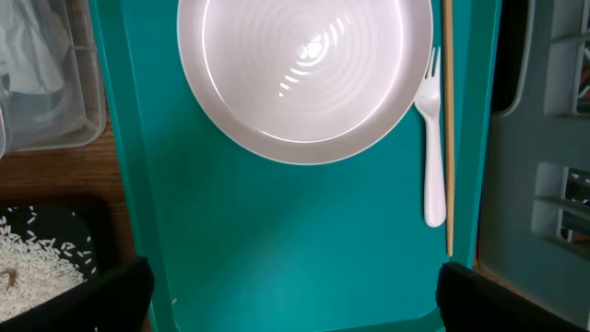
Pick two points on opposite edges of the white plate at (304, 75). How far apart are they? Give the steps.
Physical span ~ 17.6 cm
Opposite edges: (188, 82), (419, 82)
Span in pixels = 419 - 188 = 231 px
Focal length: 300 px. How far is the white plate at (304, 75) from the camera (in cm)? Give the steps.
Depth = focal length * physical span / span in pixels = 300 * 17.6 / 231 = 22.9 cm
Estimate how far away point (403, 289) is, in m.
0.30
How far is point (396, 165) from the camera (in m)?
0.27
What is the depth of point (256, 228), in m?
0.27
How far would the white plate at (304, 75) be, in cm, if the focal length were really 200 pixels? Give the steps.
Depth = focal length * physical span / span in pixels = 200 * 17.6 / 231 = 15.2 cm
